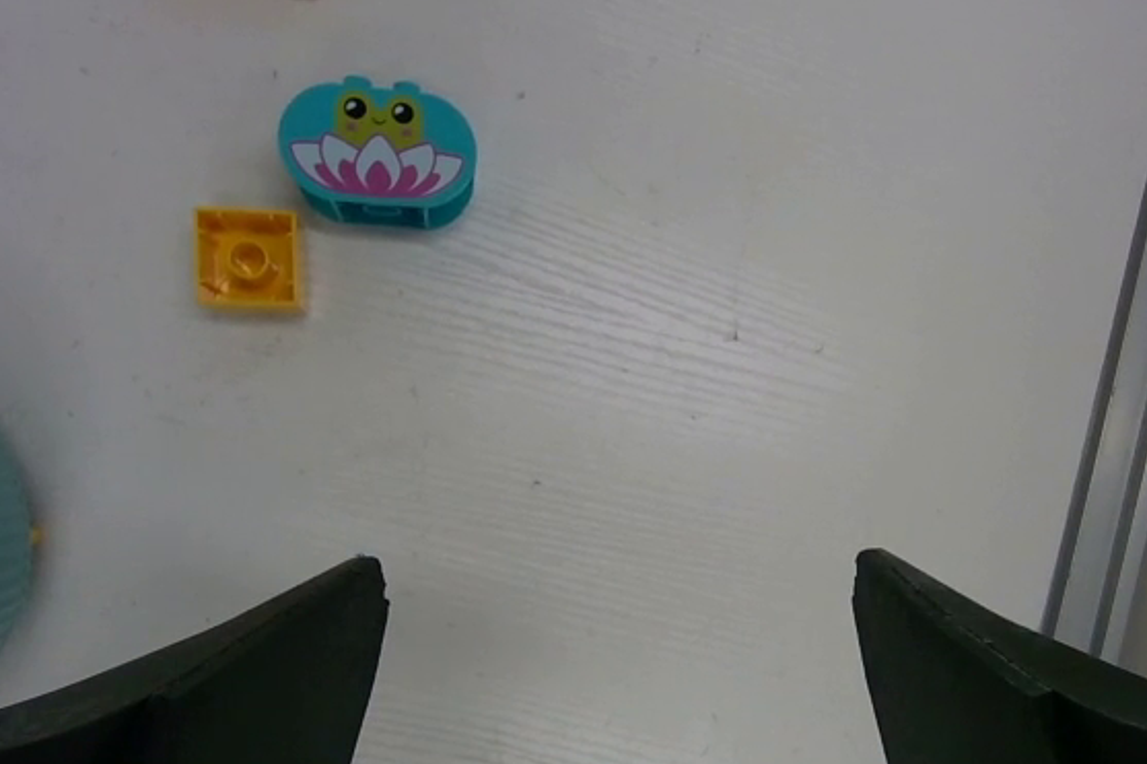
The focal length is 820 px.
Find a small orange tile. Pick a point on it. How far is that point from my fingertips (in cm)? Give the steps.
Where the fingertips would meet: pixel (618, 572), depth ≈ 14.9 cm
Small orange tile: pixel (246, 250), depth ≈ 27.1 cm
Ahead = object depth − fingertip depth = 27.1 − 14.9 = 12.2 cm
Right of the fingertips ≈ -13.0 cm
Down from the fingertips ≈ -9.2 cm
Total distance = √(ahead² + right² + down²) = √(12.2² + (-13.0)² + (-9.2)²) = 20.1 cm
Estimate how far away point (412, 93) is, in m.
0.269
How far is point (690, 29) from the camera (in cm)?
32.3
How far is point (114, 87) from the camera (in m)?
0.275
